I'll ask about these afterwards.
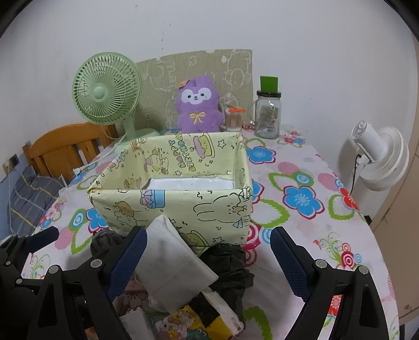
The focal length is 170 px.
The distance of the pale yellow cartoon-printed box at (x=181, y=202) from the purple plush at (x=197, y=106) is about 37.9 cm.
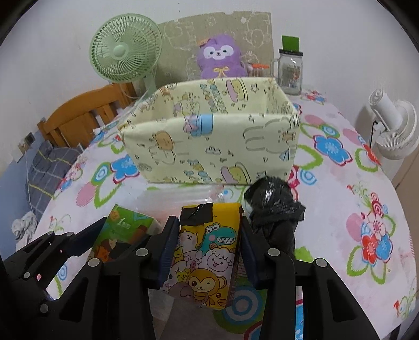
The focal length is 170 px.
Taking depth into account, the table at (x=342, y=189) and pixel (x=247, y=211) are 14.6 cm apart.
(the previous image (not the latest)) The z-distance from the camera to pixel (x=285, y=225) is 22.3 cm.
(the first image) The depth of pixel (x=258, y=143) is 45.7 cm.
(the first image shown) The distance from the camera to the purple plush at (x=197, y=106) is 46.8 cm.
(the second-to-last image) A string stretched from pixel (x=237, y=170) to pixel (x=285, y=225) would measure 11.0 cm.
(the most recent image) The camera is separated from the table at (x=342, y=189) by 17.4 cm.
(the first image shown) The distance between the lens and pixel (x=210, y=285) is 13.0 cm.
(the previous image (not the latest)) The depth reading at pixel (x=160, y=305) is 12.2 cm.
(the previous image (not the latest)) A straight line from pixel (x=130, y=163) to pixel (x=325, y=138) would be 71.7 cm long.
